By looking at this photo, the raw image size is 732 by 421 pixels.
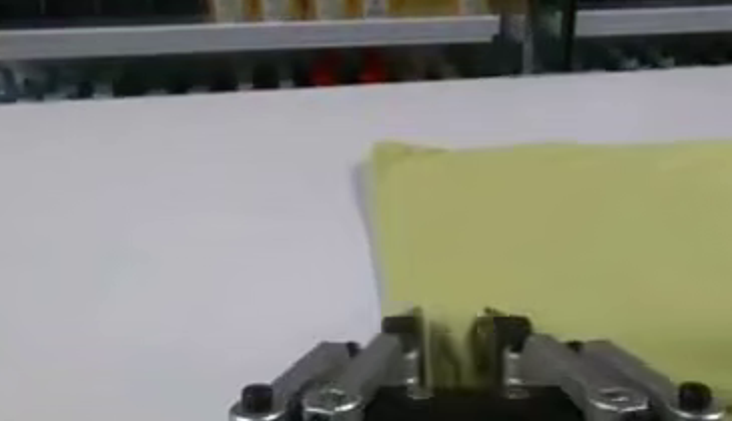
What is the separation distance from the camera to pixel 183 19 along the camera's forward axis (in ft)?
3.15

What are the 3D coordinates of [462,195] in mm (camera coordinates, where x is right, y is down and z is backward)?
(52, -8, -348)

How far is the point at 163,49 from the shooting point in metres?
0.96

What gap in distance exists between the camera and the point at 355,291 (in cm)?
28.5

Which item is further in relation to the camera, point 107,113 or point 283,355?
point 107,113

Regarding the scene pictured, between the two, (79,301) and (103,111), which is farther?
(103,111)

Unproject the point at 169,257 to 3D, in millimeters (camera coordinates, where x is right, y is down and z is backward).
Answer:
(-89, 21, -310)

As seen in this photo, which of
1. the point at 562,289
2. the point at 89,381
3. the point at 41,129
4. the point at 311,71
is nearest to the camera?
the point at 89,381

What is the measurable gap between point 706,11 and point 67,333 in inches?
41.38

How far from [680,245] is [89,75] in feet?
3.59

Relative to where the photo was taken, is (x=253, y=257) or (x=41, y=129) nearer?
(x=253, y=257)

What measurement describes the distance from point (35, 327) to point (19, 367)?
0.073 feet

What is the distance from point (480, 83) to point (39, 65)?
3.081 ft

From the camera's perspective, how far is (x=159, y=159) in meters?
0.40

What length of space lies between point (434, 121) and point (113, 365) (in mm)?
257

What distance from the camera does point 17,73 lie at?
3.812ft

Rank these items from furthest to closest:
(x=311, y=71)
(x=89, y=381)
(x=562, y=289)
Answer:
(x=311, y=71) > (x=562, y=289) > (x=89, y=381)

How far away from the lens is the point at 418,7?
986 mm

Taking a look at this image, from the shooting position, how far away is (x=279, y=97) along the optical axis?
1.561ft

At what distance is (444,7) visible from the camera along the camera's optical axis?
0.99 m

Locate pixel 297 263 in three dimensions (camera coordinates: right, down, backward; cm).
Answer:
(-3.0, 2.3, -30.3)

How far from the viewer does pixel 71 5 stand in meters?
0.94

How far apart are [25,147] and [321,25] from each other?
610 millimetres
